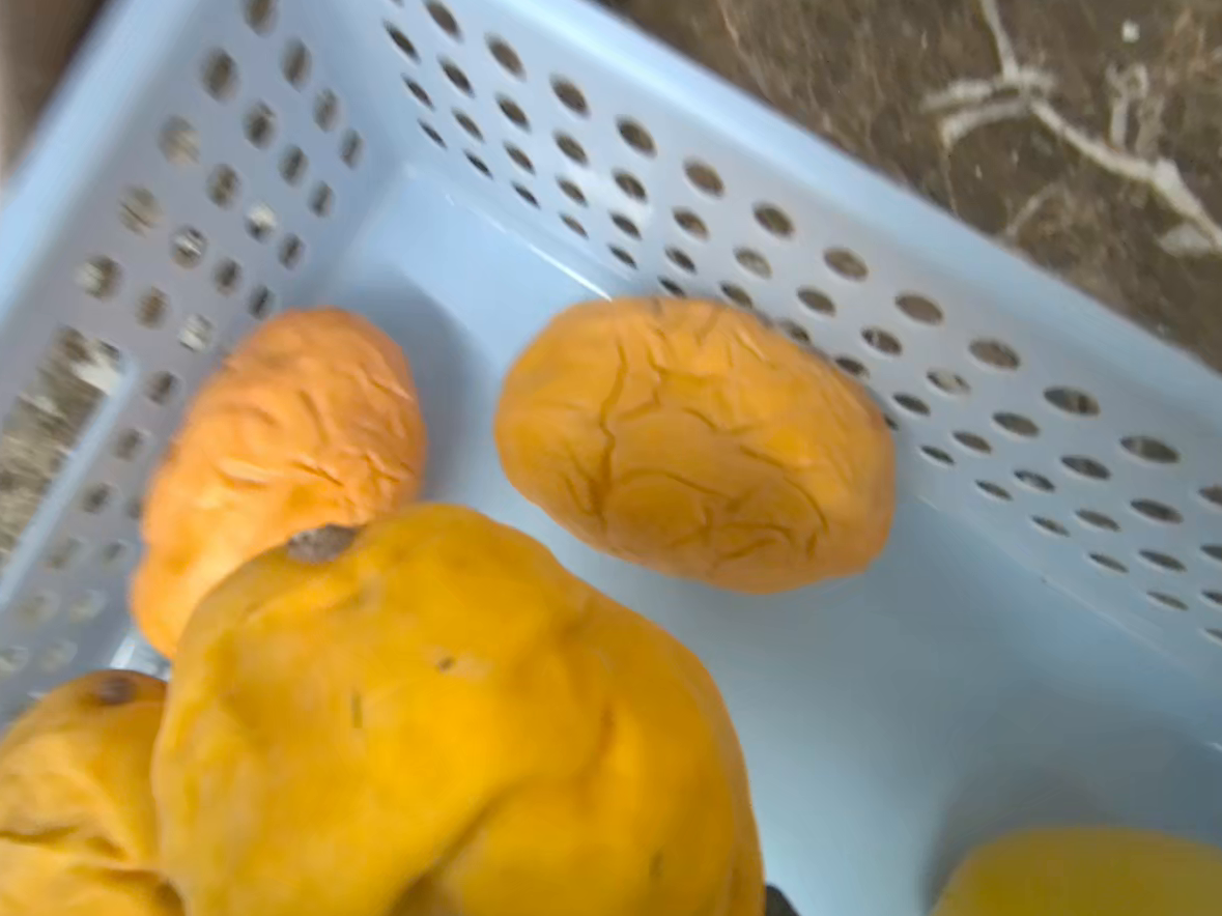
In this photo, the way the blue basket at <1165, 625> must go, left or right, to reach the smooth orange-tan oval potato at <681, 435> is left.
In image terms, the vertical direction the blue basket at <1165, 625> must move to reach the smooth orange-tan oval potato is up.
